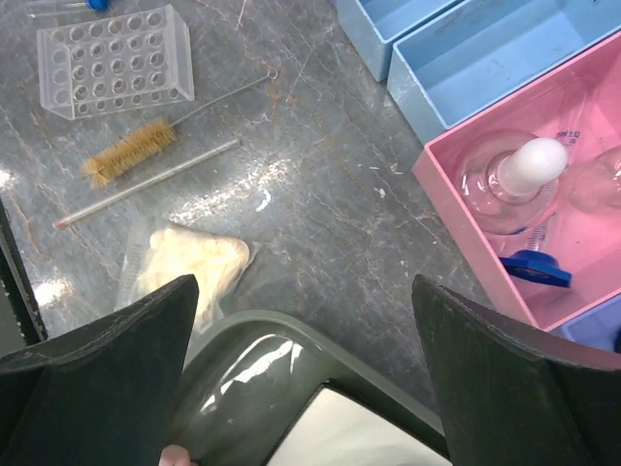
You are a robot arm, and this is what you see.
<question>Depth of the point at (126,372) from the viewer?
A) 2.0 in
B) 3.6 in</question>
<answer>B) 3.6 in</answer>
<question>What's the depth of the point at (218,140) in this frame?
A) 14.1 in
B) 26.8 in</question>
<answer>A) 14.1 in</answer>
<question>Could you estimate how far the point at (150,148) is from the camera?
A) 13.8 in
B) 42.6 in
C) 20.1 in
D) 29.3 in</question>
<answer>A) 13.8 in</answer>
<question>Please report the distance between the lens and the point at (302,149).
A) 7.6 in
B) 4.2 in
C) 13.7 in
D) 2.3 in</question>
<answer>C) 13.7 in</answer>
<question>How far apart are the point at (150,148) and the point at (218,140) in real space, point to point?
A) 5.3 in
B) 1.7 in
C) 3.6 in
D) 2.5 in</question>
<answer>D) 2.5 in</answer>
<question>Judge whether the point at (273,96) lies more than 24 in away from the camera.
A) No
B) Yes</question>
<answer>A) No</answer>
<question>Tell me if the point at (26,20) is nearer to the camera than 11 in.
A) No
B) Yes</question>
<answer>A) No</answer>
